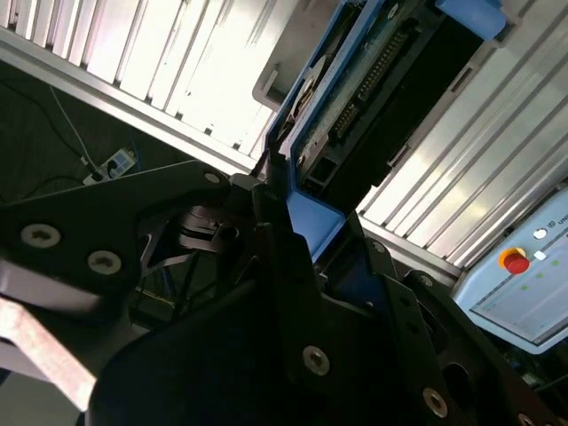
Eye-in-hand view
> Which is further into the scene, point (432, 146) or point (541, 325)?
Point (541, 325), I'd say.
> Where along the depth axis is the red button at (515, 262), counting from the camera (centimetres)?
I'd say 47.9 centimetres.
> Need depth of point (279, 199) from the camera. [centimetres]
It's about 11.5 centimetres away.
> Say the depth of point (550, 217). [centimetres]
The camera is 46.8 centimetres from point (550, 217).
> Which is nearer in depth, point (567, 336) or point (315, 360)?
Looks like point (315, 360).
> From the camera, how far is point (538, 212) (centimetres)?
Around 47.0 centimetres.
